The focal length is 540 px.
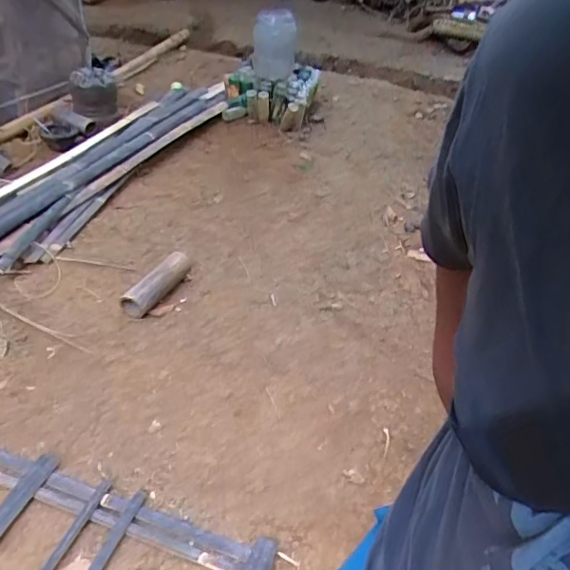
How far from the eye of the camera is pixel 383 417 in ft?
5.174

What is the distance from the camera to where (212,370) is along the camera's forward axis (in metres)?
1.646

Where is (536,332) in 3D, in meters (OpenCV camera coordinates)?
(0.103, 0.020, 0.219)

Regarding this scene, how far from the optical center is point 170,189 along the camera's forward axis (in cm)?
229.4

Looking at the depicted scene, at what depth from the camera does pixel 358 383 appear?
5.373 feet

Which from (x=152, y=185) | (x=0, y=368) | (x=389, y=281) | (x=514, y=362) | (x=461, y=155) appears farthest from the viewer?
(x=152, y=185)

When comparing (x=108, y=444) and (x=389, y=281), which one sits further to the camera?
(x=389, y=281)

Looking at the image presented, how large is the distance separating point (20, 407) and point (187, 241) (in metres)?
0.822

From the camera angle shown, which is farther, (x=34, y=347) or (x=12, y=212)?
(x=12, y=212)

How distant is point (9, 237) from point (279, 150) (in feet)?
3.967

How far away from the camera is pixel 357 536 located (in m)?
1.312

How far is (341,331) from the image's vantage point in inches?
72.07

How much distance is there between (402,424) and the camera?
61.02 inches

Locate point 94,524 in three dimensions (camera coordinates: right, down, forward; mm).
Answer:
(-444, 560, 1248)

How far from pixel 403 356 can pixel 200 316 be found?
0.682 meters

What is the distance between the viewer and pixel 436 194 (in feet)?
1.225

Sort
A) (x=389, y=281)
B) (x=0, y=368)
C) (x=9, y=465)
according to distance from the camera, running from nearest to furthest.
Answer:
(x=9, y=465) < (x=0, y=368) < (x=389, y=281)

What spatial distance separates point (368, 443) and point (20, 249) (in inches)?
54.24

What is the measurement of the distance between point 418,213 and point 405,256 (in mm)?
398

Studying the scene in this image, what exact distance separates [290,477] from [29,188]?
154.3cm

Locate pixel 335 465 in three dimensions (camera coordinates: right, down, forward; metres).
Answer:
(0.134, 0.474, 1.410)

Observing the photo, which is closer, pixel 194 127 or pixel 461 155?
pixel 461 155

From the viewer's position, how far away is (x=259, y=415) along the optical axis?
1.544m
